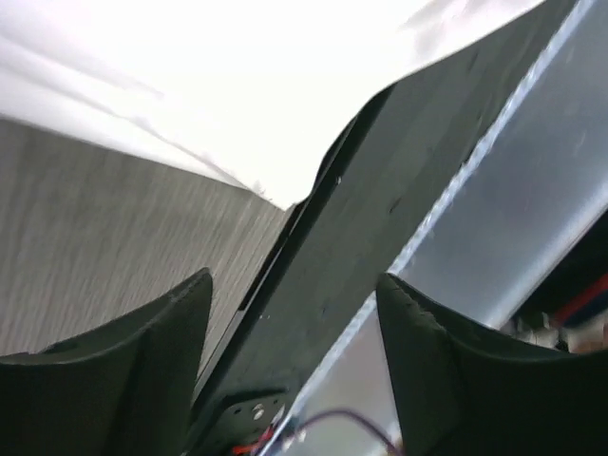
Relative to the camera, is pixel column 249, row 126 farther off than pixel column 531, row 181?
Answer: Nope
Relative to the camera, is pixel column 71, row 78 farther off than pixel column 579, row 332?
Answer: Nope
Relative to the camera, is pixel column 532, row 87 farther off than pixel column 423, row 285?
Answer: Nope
Range to pixel column 122, row 246 (cm)?
Answer: 16.6
